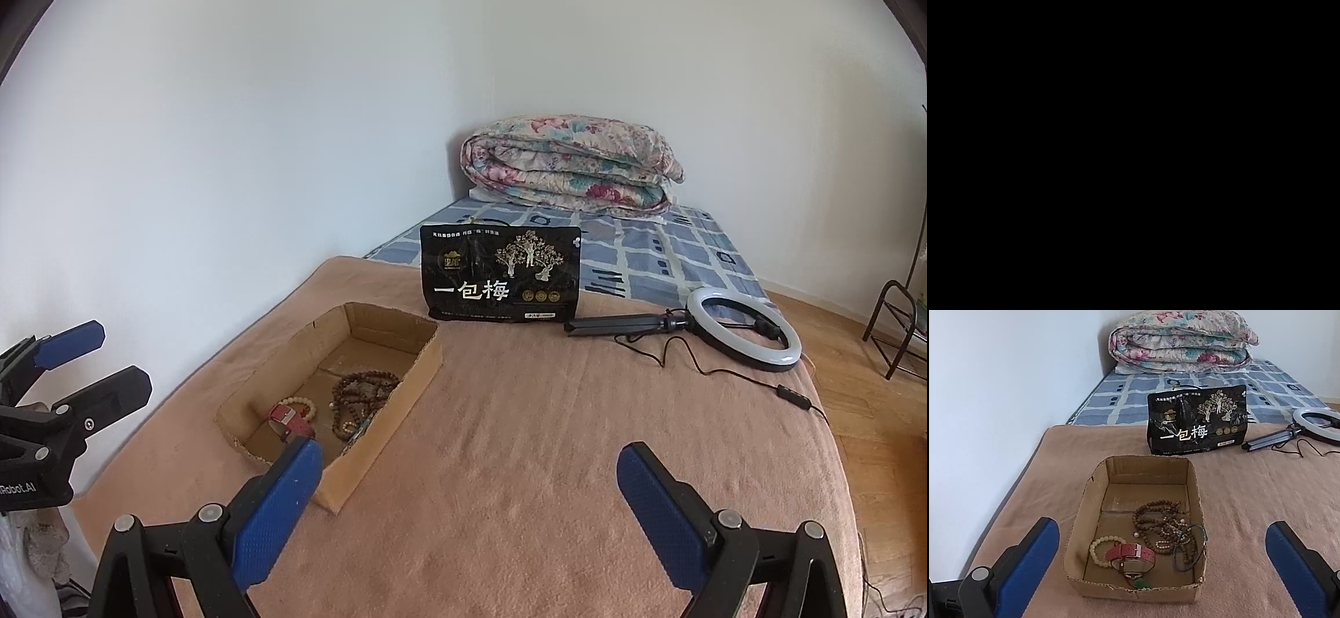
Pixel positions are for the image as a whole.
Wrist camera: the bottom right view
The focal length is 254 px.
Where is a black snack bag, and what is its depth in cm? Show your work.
Position in the image: (1198, 427)
Opposite edges: (1195, 388), (1198, 452)
Span in the image = √((1198 - 1195)² + (452 - 388)²) = 64 px
Actual span ≈ 14.9 cm
Depth = focal length · actual span / span in the image = 254 · 14.9 / 64 = 59.1 cm
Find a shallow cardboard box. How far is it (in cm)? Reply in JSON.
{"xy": [1085, 503], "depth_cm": 37.8}
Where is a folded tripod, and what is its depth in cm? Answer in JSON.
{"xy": [1323, 431], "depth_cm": 61.0}
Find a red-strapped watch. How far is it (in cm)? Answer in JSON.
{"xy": [1132, 554], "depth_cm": 28.6}
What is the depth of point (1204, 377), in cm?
117.2
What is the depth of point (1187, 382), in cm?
109.1
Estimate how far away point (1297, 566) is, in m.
0.08
